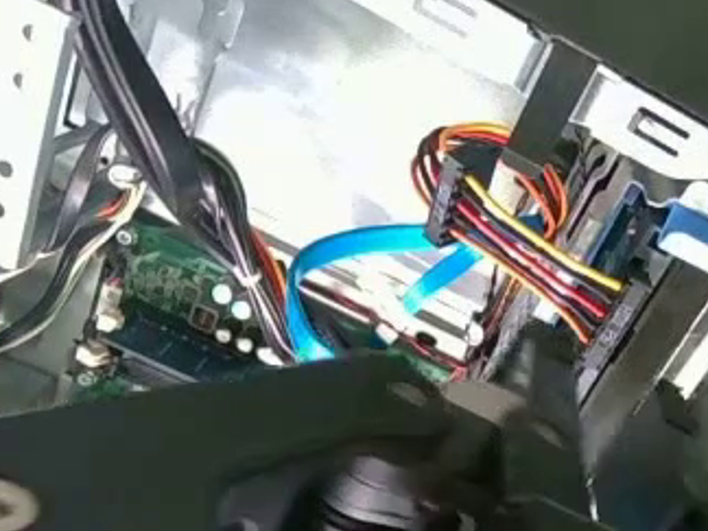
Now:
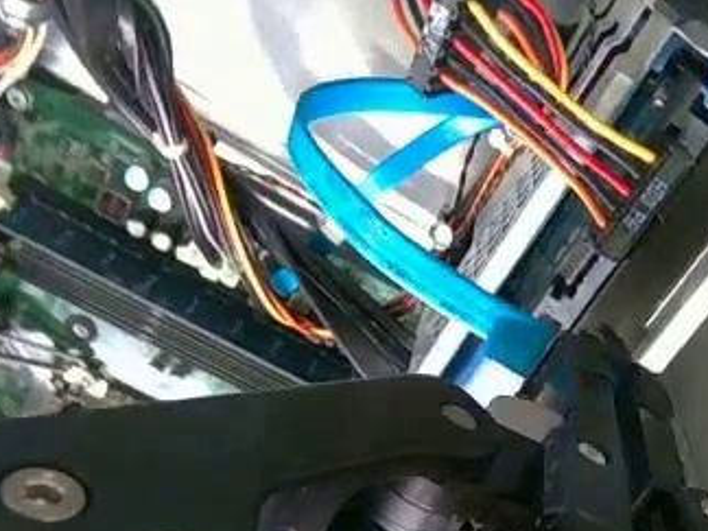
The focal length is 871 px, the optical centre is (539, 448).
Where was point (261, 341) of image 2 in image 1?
hidden
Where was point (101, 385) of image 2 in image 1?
hidden
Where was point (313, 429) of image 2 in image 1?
on the gripper
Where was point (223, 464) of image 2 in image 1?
on the gripper
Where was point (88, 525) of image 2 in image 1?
on the gripper
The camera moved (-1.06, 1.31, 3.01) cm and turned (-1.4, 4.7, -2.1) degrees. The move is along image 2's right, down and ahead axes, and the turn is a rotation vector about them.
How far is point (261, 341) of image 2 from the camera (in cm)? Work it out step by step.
Match in image 1: hidden, so can't triangulate
Depth by eye ≈ 32.1 cm
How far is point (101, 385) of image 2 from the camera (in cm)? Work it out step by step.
Match in image 1: hidden, so can't triangulate
Depth by eye ≈ 34.8 cm
